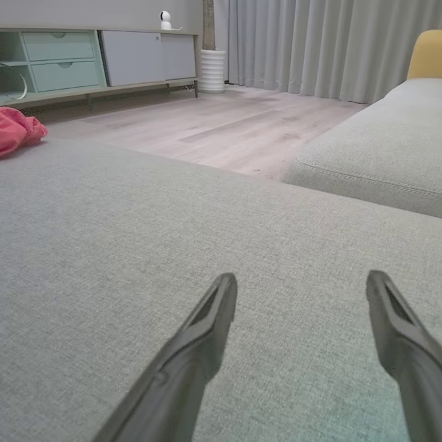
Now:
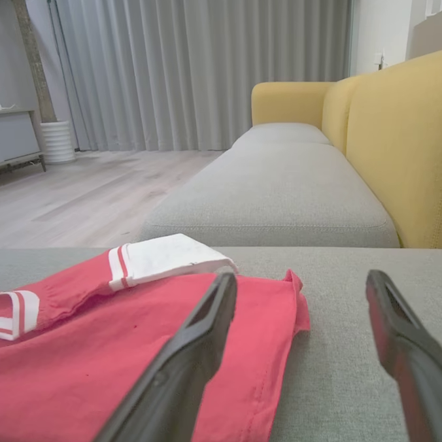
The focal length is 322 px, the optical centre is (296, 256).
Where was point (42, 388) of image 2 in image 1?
hidden
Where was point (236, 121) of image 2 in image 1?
[386, 74]
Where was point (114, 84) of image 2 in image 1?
[273, 18]
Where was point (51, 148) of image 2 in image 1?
[206, 76]
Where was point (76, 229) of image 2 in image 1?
[214, 156]
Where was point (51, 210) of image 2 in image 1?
[196, 134]
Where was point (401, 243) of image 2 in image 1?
out of view
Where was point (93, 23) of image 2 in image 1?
out of view
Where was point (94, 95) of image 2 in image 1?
[252, 28]
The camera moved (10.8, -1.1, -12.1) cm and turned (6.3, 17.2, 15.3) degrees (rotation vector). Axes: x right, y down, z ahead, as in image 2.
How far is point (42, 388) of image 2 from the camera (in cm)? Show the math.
Match in image 1: hidden, so can't triangulate
Depth by eye ≈ 20.3 cm
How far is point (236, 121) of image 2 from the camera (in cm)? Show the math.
Match in image 1: (386, 74)
Lens distortion: small
Corrected for the turn = (386, 74) rotated by (-6.3, -17.2, -15.3) degrees = (243, 117)
Shift in x = 243 − 236 = 7 px, too small to triangulate
Depth by eye ≈ 357.2 cm
